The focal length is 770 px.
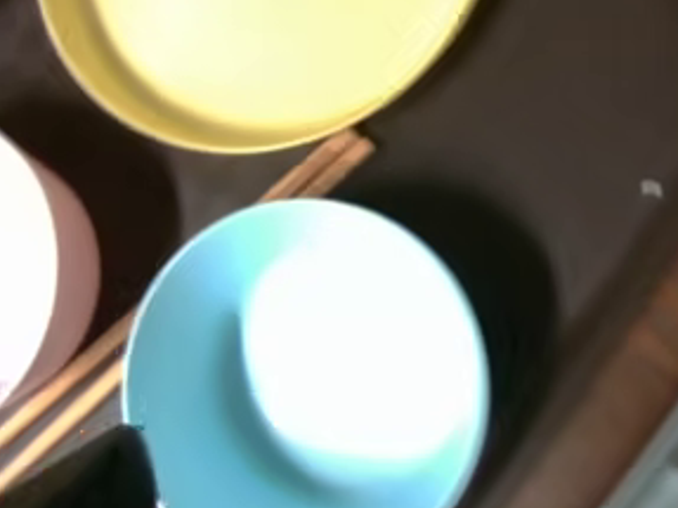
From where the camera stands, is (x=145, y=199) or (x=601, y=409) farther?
(x=145, y=199)

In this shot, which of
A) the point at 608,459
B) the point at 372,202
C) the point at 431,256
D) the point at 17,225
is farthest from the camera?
the point at 17,225

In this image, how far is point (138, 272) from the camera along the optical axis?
1.047ft

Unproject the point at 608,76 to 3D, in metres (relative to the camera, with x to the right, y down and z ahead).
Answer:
(0.100, -0.066, 0.272)

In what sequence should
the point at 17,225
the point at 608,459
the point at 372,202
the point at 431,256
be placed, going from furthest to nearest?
the point at 17,225
the point at 372,202
the point at 608,459
the point at 431,256

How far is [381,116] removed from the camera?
0.971ft

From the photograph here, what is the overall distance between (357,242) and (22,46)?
0.180m

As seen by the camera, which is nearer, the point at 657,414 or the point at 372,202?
the point at 657,414

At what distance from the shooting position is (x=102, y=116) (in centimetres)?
32.8

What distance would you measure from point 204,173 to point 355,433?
11.7 centimetres

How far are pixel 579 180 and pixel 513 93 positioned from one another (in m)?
0.042

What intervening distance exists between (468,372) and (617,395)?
0.063m

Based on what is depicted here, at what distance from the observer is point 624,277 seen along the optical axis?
266mm

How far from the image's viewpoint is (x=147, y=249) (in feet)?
1.045

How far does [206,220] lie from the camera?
312 mm

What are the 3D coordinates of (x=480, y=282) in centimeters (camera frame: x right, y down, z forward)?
(5.3, 1.0, 28.1)

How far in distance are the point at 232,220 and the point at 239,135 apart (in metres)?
0.054

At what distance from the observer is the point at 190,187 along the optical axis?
31.6cm

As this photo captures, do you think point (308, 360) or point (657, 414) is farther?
point (308, 360)

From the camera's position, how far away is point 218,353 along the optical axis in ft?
0.977

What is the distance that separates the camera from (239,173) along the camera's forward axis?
31.0cm

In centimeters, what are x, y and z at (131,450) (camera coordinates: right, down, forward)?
(-2.6, 2.5, 10.3)

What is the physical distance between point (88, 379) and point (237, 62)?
0.138m
